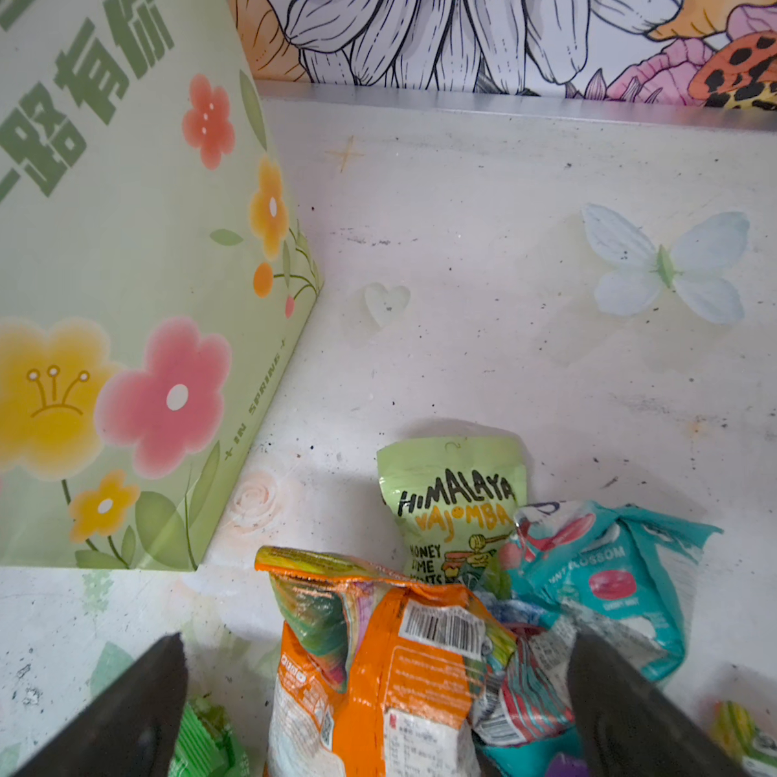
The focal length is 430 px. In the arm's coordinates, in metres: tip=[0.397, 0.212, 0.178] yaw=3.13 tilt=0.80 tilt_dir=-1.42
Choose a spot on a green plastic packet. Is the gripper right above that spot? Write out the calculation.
Green plastic packet: pixel (210, 754)
Going straight down, the gripper lands at: (409, 616)
Error right in the image ≈ -0.095 m
Error up in the image ≈ -0.057 m
Image right, in the arm's axes = (cos(yaw), sin(yaw)) = (cos(3.13), sin(3.13)) = (-1.000, 0.012)
Image up, in the arm's axes = (-sin(yaw), cos(yaw)) = (-0.012, -1.000)
Move = error right × image right + error up × image up = -0.095 × (-1.000, 0.012) + (-0.057) × (-0.012, -1.000) = (0.096, 0.056) m
Goal = tip + move = (0.397, 0.212) + (0.096, 0.056) = (0.493, 0.268) m
Length of the move = √(0.096² + 0.056²) = 0.111 m
Lined up (within 0.02 m)? 0.111 ≥ 0.02, so no
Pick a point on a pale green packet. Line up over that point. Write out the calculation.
Pale green packet: pixel (452, 481)
Going straight down, the gripper lands at: (409, 616)
Error right in the image ≈ 0.021 m
Error up in the image ≈ 0.061 m
Image right, in the arm's axes = (cos(yaw), sin(yaw)) = (cos(3.13), sin(3.13)) = (-1.000, 0.012)
Image up, in the arm's axes = (-sin(yaw), cos(yaw)) = (-0.012, -1.000)
Move = error right × image right + error up × image up = 0.021 × (-1.000, 0.012) + 0.061 × (-0.012, -1.000) = (-0.022, -0.061) m
Goal = tip + move = (0.397, 0.212) + (-0.022, -0.061) = (0.375, 0.151) m
Length of the move = √((-0.022)² + (-0.061)²) = 0.065 m
Lined up to begin with (within 0.02 m)? 0.065 ≥ 0.02, so no
